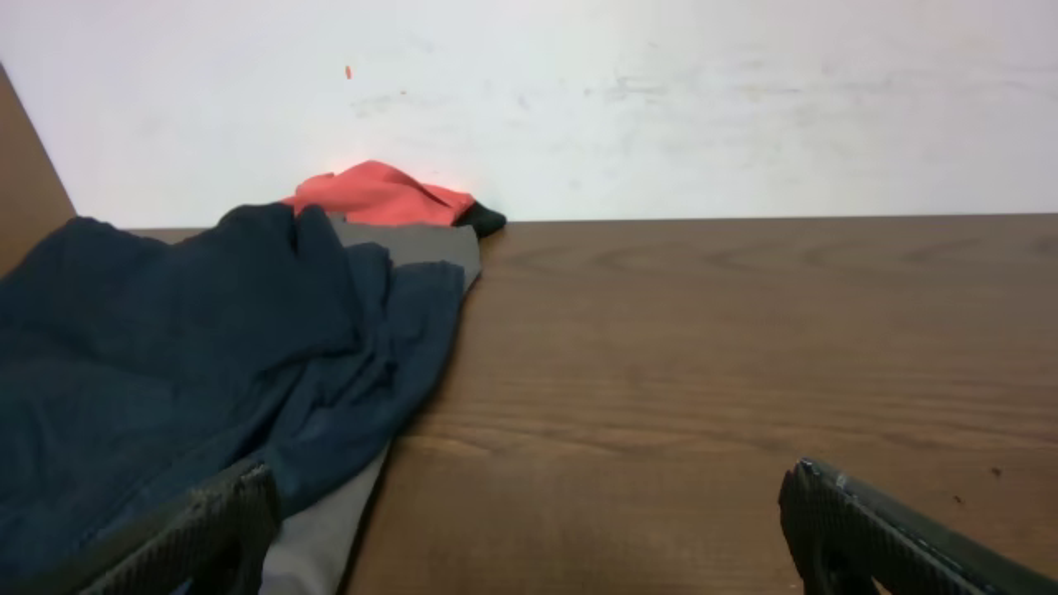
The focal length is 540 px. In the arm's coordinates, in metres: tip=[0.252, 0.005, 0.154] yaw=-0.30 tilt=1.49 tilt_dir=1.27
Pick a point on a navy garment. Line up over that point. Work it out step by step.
Navy garment: pixel (182, 364)
Spot straight below the gripper: below the picture
Gap right in the picture ≈ -0.210 m
Gap up in the picture ≈ 0.187 m
Picture right, in the arm's axes = (cos(yaw), sin(yaw)) = (cos(-0.30), sin(-0.30)) = (0.955, -0.296)
Picture up, in the arm's axes = (-sin(yaw), cos(yaw)) = (0.296, 0.955)
Move = gap right * picture right + gap up * picture up = -0.210 * (0.955, -0.296) + 0.187 * (0.296, 0.955) = (-0.145, 0.241) m
New position = tip + move = (0.252, 0.005) + (-0.145, 0.241) = (0.107, 0.246) m
Length of the move = sqrt((-0.145)^2 + 0.241^2) = 0.281 m
Lined up already (within 0.02 m)? 0.281 >= 0.02, so no
